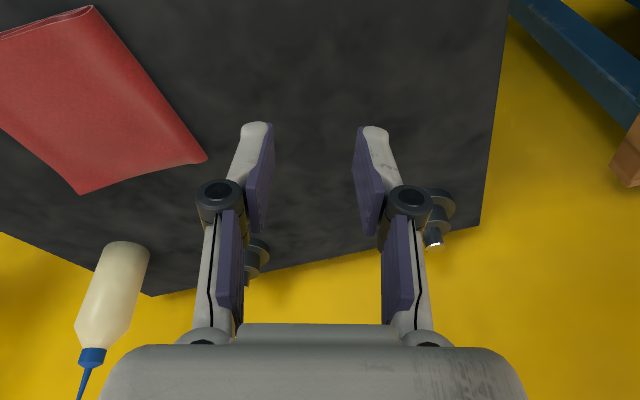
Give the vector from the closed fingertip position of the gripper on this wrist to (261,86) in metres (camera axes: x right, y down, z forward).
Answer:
(-0.047, -0.081, 0.129)

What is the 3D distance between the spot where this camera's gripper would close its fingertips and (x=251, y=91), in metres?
0.163

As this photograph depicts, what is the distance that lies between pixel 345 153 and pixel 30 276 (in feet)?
3.112

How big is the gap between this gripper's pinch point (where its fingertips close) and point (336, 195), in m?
0.257

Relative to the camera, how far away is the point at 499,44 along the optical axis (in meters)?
0.250

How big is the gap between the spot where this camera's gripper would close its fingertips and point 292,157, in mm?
202

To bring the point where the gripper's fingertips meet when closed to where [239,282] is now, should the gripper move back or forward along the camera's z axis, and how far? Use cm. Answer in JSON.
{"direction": "back", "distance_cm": 4.2}

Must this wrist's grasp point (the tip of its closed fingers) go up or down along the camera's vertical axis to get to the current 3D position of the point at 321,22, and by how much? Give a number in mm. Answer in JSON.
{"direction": "up", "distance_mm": 114}

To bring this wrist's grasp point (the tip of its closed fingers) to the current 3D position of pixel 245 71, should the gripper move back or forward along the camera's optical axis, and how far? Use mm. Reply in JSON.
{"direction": "forward", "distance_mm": 118}

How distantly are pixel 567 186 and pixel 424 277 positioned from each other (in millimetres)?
545

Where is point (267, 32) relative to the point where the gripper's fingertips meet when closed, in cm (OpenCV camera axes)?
(-3.6, -10.8, 9.5)

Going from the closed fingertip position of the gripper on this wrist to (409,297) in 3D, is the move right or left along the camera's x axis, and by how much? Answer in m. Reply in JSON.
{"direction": "right", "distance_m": 0.025}

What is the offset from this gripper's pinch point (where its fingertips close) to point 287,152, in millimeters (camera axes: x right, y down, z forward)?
(-32, -35, 192)

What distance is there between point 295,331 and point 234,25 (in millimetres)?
229

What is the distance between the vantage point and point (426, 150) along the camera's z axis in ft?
1.114

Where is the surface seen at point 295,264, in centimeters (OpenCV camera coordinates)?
(-4.2, 11.0, 53.6)

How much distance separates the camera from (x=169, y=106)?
270 mm

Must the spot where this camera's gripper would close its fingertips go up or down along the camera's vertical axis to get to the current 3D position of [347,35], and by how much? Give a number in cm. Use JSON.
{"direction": "up", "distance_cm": 10.9}

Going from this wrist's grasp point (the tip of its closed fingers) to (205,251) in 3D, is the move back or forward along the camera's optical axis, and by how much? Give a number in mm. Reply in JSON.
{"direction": "back", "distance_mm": 42}

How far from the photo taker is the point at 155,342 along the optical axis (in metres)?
0.581
